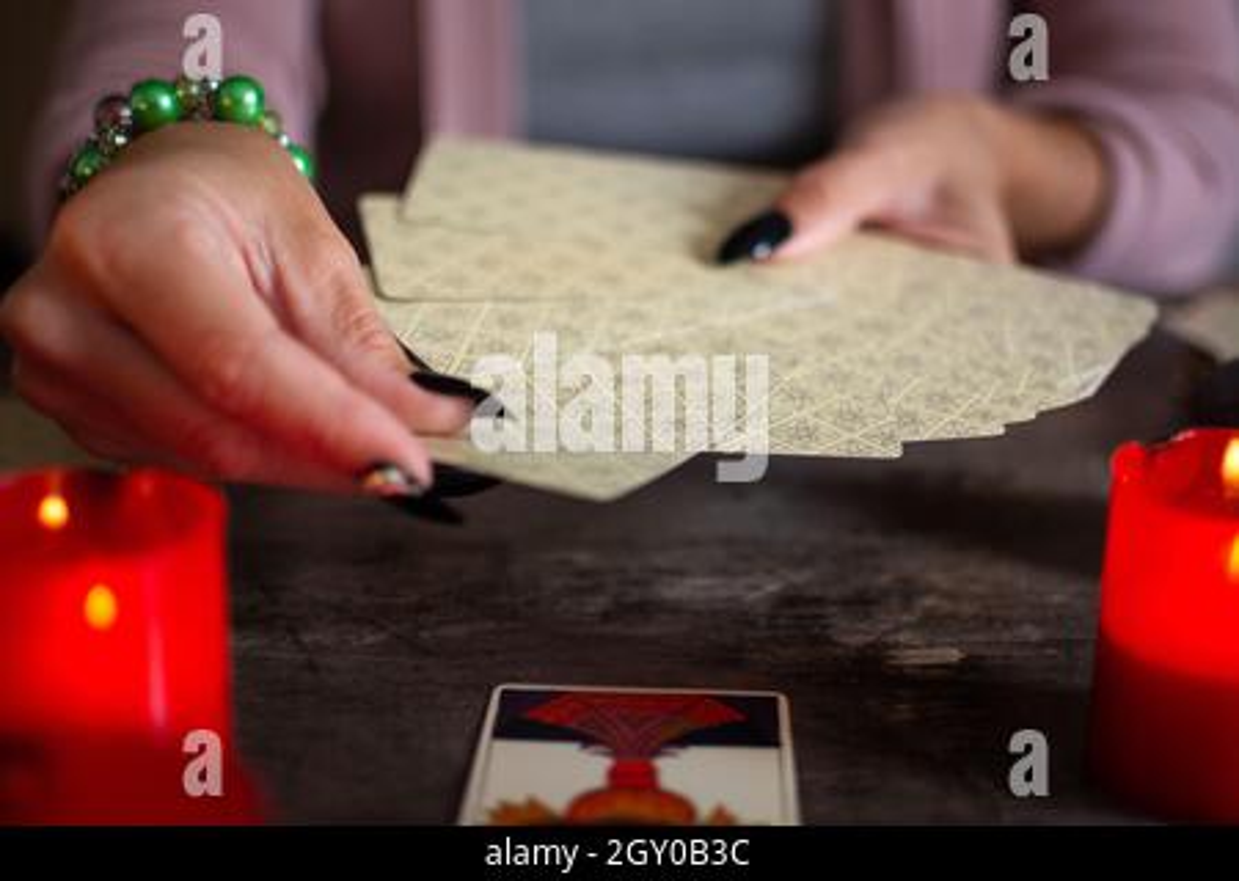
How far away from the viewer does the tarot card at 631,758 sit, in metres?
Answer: The tarot card at 631,758 sits about 0.538 metres away.
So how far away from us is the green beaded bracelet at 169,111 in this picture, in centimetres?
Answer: 61.2 centimetres or so.
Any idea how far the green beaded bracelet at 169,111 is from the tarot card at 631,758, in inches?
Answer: approx 8.4 inches
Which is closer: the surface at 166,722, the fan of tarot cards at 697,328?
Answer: The surface at 166,722, I think.
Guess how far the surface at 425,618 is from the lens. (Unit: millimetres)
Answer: Roughly 608 millimetres.
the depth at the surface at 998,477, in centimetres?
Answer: I'd say 71.5 centimetres.
